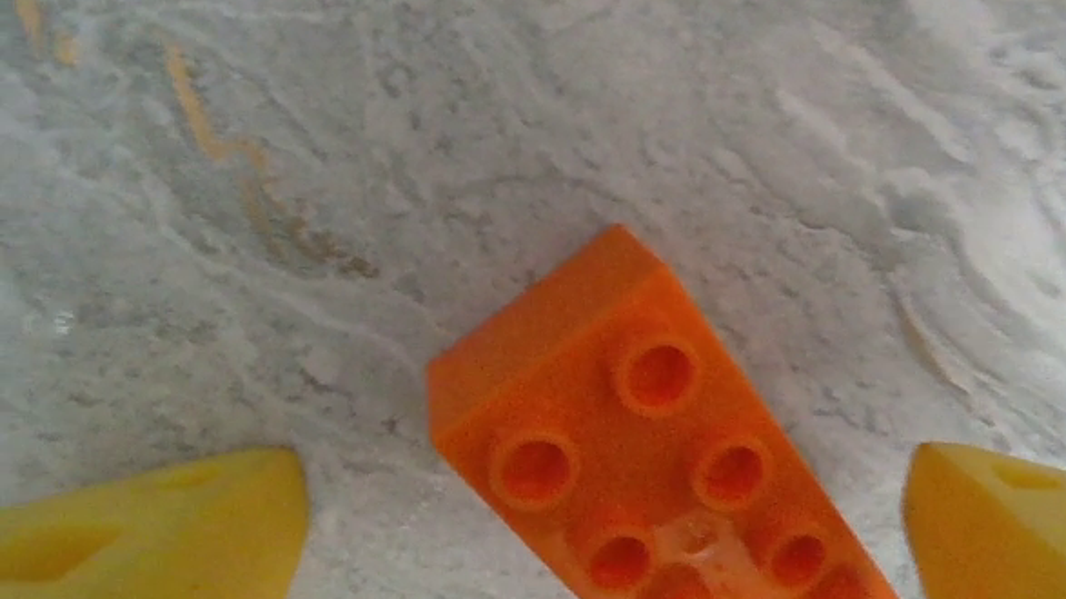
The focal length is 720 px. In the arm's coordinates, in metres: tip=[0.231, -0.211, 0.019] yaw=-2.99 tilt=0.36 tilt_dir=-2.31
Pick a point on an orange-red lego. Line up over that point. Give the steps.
Orange-red lego: pixel (594, 411)
Going straight down, the gripper lands at: (599, 481)
Offset right in the picture ≈ -0.004 m
Offset up in the picture ≈ 0.017 m
Picture right, in the arm's axes = (cos(yaw), sin(yaw)) = (cos(-2.99), sin(-2.99)) = (-0.989, -0.151)
Picture up, in the arm's axes = (-sin(yaw), cos(yaw)) = (0.151, -0.989)
Move = offset right * picture right + offset up * picture up = -0.004 * (-0.989, -0.151) + 0.017 * (0.151, -0.989) = (0.007, -0.016) m
New position = tip + move = (0.231, -0.211) + (0.007, -0.016) = (0.238, -0.227) m
Distance to move = sqrt(0.007^2 + (-0.016)^2) = 0.017 m
Lined up already (within 0.02 m)? 0.017 < 0.02, so yes
